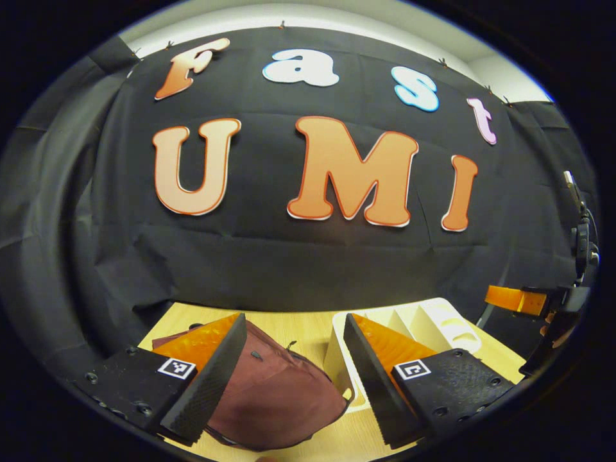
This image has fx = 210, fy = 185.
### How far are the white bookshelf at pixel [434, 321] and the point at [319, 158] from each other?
587 millimeters

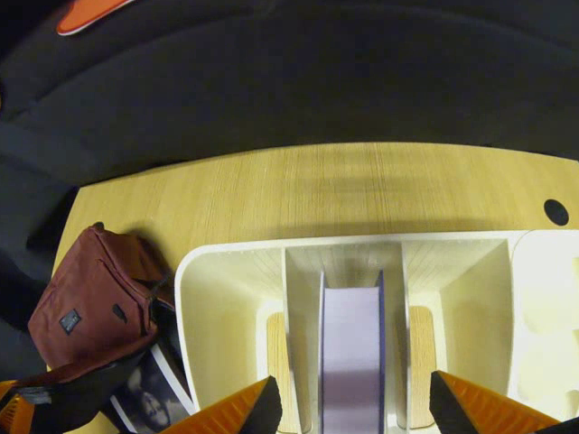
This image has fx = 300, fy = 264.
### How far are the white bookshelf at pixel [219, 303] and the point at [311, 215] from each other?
207 millimeters

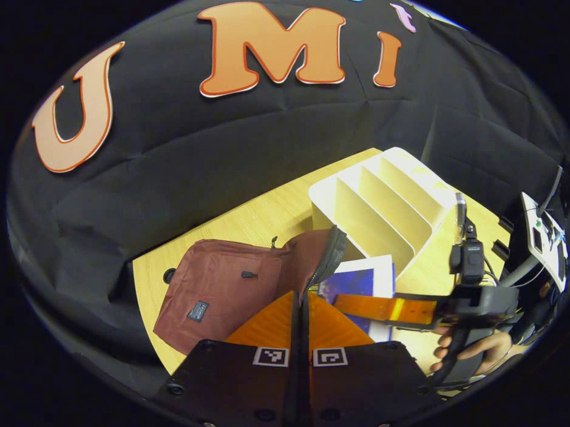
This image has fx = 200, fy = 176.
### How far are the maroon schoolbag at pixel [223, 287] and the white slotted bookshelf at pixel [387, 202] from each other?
435 millimeters

